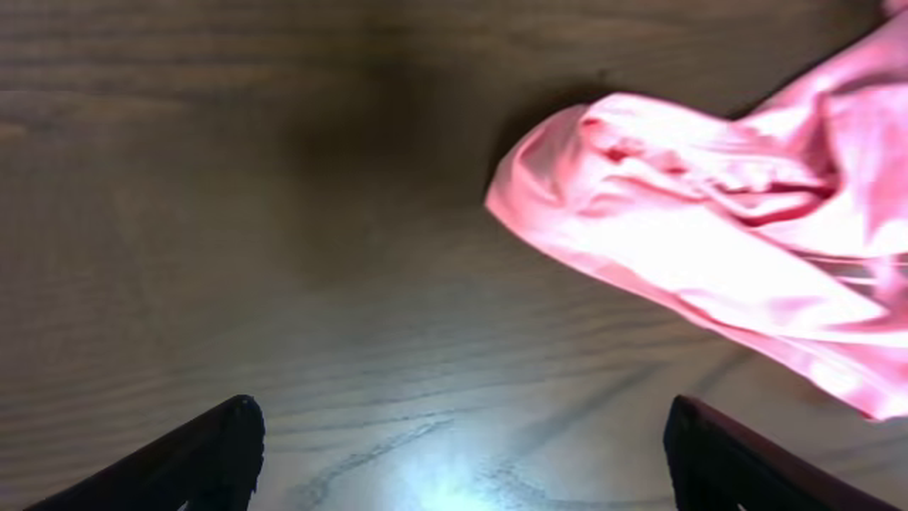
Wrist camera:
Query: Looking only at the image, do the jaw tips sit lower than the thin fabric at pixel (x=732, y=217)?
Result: Yes.
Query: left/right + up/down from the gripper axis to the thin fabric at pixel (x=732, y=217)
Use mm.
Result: You'd move 157 millimeters right and 23 millimeters down.
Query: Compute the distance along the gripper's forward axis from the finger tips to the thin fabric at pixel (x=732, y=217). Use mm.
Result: 174 millimeters forward.
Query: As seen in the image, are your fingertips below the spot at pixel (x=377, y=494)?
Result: No.
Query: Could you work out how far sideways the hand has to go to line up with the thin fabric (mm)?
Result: 157 millimeters right, approximately.
